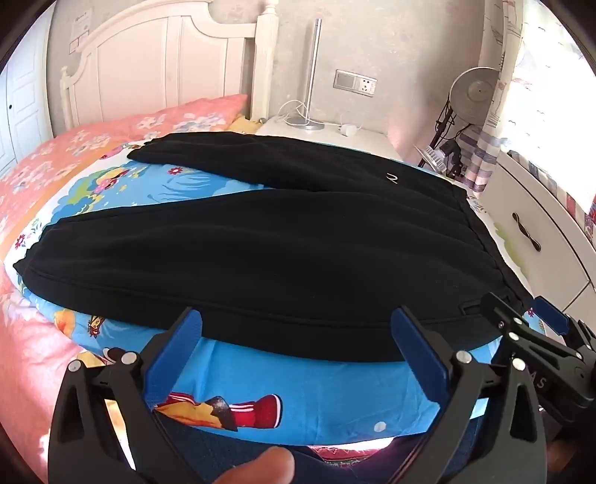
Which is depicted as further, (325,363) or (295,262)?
(295,262)

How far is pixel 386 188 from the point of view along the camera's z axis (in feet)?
1.175

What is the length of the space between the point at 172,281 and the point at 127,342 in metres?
0.085

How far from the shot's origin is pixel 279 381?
0.585 ft

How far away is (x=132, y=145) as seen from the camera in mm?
552

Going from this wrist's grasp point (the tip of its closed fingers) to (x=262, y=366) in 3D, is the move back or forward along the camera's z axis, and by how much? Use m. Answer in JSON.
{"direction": "forward", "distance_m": 0.056}

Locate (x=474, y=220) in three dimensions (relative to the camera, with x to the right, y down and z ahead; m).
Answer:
(0.353, -0.053, 0.358)

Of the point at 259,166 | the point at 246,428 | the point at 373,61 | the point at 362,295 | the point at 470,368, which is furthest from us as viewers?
the point at 373,61

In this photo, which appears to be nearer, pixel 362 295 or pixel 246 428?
pixel 246 428

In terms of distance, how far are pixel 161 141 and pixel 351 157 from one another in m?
0.485

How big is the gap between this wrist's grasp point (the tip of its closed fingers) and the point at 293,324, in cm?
8.8

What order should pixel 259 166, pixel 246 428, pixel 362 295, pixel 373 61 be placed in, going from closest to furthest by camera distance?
pixel 246 428 → pixel 362 295 → pixel 259 166 → pixel 373 61

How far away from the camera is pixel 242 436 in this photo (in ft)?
0.457

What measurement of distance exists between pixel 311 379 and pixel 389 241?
19.9 centimetres

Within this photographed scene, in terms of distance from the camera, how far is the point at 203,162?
1.325 feet

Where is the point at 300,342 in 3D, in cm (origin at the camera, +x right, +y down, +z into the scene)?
(0.2, 8.8, 20.0)

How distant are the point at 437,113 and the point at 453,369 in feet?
3.680

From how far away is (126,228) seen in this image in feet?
0.875

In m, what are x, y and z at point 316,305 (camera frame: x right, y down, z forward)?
(0.019, 0.058, 0.223)

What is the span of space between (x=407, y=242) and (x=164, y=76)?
122.8cm

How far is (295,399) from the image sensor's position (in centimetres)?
16.8

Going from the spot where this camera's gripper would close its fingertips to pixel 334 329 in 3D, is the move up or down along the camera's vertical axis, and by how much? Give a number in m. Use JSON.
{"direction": "down", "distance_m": 0.044}

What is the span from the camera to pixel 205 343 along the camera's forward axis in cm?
19.1

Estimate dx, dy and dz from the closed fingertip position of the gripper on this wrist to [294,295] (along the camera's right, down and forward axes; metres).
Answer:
(-0.004, 0.014, 0.098)

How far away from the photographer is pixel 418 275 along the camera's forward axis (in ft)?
0.838

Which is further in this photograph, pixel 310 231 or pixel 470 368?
pixel 310 231

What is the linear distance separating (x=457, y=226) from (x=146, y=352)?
16.65 inches
